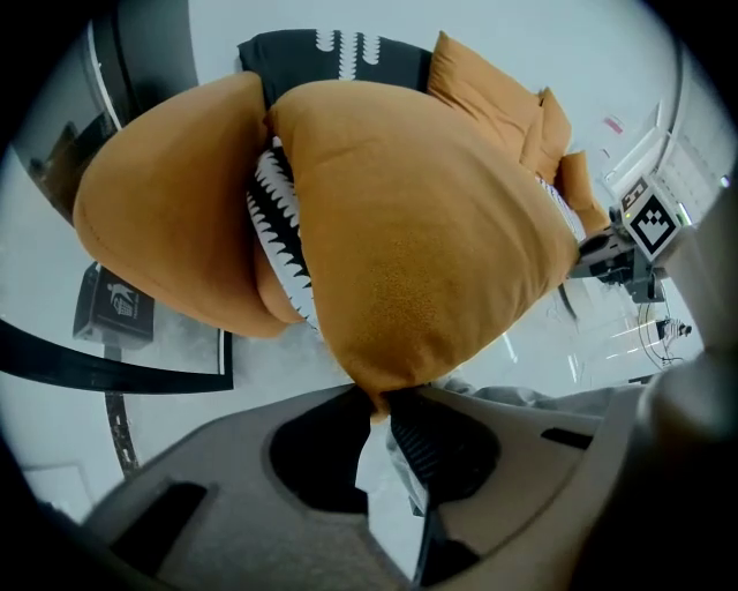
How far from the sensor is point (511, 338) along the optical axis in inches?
24.26

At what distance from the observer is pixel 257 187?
19.6 cm

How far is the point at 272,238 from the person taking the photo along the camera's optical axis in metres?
0.189

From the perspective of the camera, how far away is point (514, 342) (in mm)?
614

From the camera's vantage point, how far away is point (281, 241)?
0.189 m

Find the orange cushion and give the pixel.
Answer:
[427, 230]

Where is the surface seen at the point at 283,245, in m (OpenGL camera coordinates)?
(-0.105, 0.060, -0.189)

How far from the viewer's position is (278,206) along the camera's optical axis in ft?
0.638

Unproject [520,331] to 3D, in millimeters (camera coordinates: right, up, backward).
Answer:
(652, -160, -619)

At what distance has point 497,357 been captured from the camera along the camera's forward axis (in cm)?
60.8

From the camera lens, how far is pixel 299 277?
18.9 centimetres
